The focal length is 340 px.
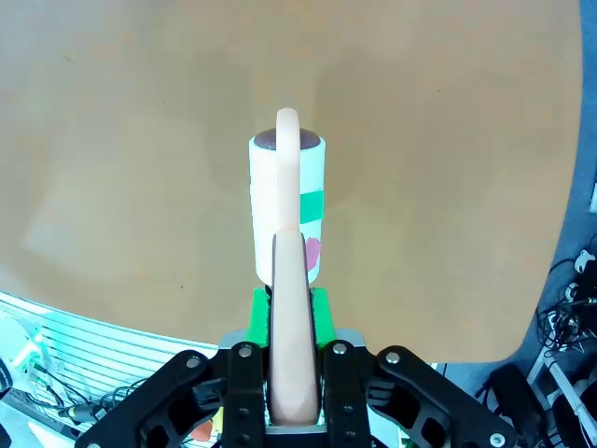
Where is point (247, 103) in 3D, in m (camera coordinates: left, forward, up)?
(0.051, 0.321, 0.127)

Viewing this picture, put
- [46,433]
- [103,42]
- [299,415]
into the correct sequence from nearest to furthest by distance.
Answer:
[299,415], [103,42], [46,433]

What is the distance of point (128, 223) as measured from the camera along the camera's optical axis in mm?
378

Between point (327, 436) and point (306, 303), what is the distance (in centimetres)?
6.1

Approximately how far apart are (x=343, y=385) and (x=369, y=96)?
284mm

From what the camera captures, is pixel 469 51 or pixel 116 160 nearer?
pixel 469 51

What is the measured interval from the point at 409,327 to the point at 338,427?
344 mm

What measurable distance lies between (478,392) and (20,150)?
190.9 cm

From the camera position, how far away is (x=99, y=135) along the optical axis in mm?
344

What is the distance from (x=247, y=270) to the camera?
0.382 metres

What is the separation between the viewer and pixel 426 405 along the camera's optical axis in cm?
9.0

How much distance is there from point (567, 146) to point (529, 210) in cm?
9.5

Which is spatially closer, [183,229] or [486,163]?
[486,163]

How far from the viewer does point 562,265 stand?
1158 millimetres

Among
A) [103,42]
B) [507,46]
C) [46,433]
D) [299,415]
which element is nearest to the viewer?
[299,415]

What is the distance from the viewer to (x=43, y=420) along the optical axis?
733 mm

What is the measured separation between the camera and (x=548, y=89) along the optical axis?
279 millimetres

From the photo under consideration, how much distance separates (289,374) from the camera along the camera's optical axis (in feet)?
0.342

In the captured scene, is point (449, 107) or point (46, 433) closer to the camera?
point (449, 107)

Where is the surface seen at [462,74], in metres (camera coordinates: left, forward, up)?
(-0.166, 0.290, 0.158)

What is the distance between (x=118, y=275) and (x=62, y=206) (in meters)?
0.125

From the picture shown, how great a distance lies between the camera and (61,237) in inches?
15.60

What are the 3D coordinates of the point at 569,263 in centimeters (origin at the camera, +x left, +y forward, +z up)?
(-120.1, 115.2, -15.0)
